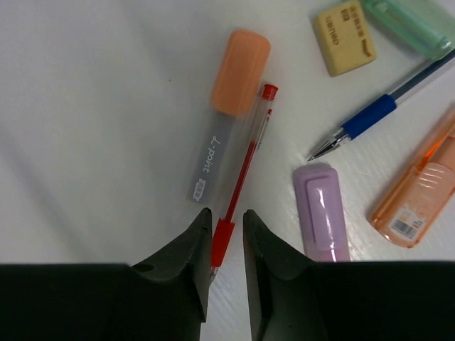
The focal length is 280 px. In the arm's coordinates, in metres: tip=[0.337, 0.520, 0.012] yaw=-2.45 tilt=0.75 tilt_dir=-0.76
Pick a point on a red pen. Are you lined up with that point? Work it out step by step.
Red pen: pixel (225, 226)
Spot straight below the gripper: (231, 206)
Error right in the image: about -0.004 m
Error up in the image: about -0.012 m
Image right, in the arm's axes = (cos(yaw), sin(yaw)) = (cos(-2.45), sin(-2.45)) = (-0.770, -0.638)
Image up, in the arm's axes = (-sin(yaw), cos(yaw)) = (0.638, -0.770)
Move = error right * image right + error up * image up = -0.004 * (-0.770, -0.638) + (-0.012) * (0.638, -0.770) = (-0.005, 0.012) m
Goal = tip + move = (0.337, 0.520) + (-0.005, 0.012) = (0.332, 0.532) m
Length of the move = sqrt((-0.005)^2 + 0.012^2) = 0.013 m
Lined up (within 0.02 m)? 0.013 < 0.02, so yes
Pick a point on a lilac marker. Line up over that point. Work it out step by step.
Lilac marker: pixel (316, 185)
Spot straight below the gripper: (231, 206)
Error right in the image: about 0.048 m
Error up in the image: about 0.015 m
Image right, in the arm's axes = (cos(yaw), sin(yaw)) = (cos(-2.45), sin(-2.45)) = (-0.770, -0.638)
Image up, in the arm's axes = (-sin(yaw), cos(yaw)) = (0.638, -0.770)
Move = error right * image right + error up * image up = 0.048 * (-0.770, -0.638) + 0.015 * (0.638, -0.770) = (-0.027, -0.042) m
Goal = tip + move = (0.337, 0.520) + (-0.027, -0.042) = (0.310, 0.478) m
Length of the move = sqrt((-0.027)^2 + (-0.042)^2) = 0.050 m
Already lined up (within 0.02 m)? 0.050 >= 0.02, so no
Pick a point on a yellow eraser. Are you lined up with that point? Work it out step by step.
Yellow eraser: pixel (342, 30)
Spot straight below the gripper: (231, 206)
Error right in the image: about 0.058 m
Error up in the image: about 0.096 m
Image right, in the arm's axes = (cos(yaw), sin(yaw)) = (cos(-2.45), sin(-2.45)) = (-0.770, -0.638)
Image up, in the arm's axes = (-sin(yaw), cos(yaw)) = (0.638, -0.770)
Move = error right * image right + error up * image up = 0.058 * (-0.770, -0.638) + 0.096 * (0.638, -0.770) = (0.017, -0.111) m
Goal = tip + move = (0.337, 0.520) + (0.017, -0.111) = (0.354, 0.409) m
Length of the move = sqrt(0.017^2 + (-0.111)^2) = 0.112 m
Lined up (within 0.02 m)? 0.112 >= 0.02, so no
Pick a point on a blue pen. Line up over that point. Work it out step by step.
Blue pen: pixel (387, 102)
Spot straight below the gripper: (231, 206)
Error right in the image: about 0.084 m
Error up in the image: about 0.059 m
Image right, in the arm's axes = (cos(yaw), sin(yaw)) = (cos(-2.45), sin(-2.45)) = (-0.770, -0.638)
Image up, in the arm's axes = (-sin(yaw), cos(yaw)) = (0.638, -0.770)
Move = error right * image right + error up * image up = 0.084 * (-0.770, -0.638) + 0.059 * (0.638, -0.770) = (-0.027, -0.099) m
Goal = tip + move = (0.337, 0.520) + (-0.027, -0.099) = (0.310, 0.421) m
Length of the move = sqrt((-0.027)^2 + (-0.099)^2) = 0.103 m
Already lined up (within 0.02 m)? 0.103 >= 0.02, so no
